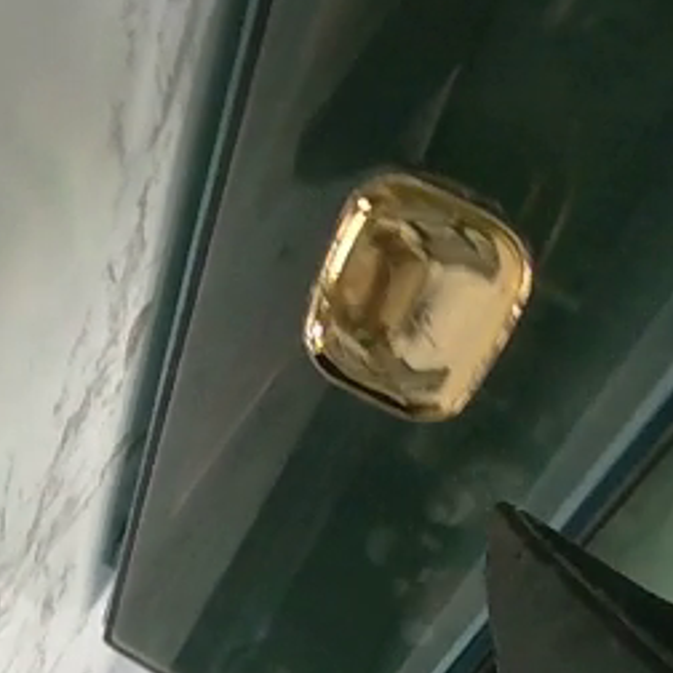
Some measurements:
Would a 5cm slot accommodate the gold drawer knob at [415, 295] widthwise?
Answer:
Yes.
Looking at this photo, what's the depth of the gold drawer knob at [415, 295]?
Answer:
It's 15.0cm away.
